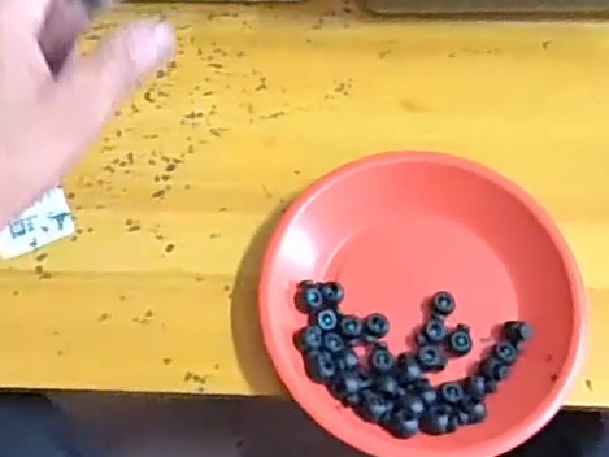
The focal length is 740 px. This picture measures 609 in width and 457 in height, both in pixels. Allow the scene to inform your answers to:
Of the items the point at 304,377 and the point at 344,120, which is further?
the point at 344,120

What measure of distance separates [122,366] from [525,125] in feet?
1.100

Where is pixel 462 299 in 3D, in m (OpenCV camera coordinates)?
(0.102, 0.044, 0.478)

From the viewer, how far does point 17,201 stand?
28.0cm

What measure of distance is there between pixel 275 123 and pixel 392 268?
14.2 cm

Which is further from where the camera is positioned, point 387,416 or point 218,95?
point 218,95

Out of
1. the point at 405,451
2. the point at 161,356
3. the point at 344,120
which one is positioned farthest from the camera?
the point at 344,120

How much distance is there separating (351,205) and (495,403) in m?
0.148

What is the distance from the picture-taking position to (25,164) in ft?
0.918

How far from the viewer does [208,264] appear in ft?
1.637

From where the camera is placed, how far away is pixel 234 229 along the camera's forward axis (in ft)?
1.677

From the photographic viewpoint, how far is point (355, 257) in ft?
1.594

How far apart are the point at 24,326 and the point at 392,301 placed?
0.235 meters

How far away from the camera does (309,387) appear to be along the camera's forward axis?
0.440 meters

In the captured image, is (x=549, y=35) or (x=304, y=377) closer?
(x=304, y=377)

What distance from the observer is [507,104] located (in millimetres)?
559

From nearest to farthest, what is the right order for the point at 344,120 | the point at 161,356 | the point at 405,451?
1. the point at 405,451
2. the point at 161,356
3. the point at 344,120

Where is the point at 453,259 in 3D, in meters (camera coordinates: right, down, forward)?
(0.097, 0.018, 0.481)

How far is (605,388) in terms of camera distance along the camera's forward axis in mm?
472

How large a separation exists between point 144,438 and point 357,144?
1.685 ft

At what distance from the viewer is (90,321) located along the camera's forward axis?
0.486 metres

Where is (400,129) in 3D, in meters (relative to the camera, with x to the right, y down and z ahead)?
(0.072, -0.075, 0.544)

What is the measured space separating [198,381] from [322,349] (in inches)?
3.13
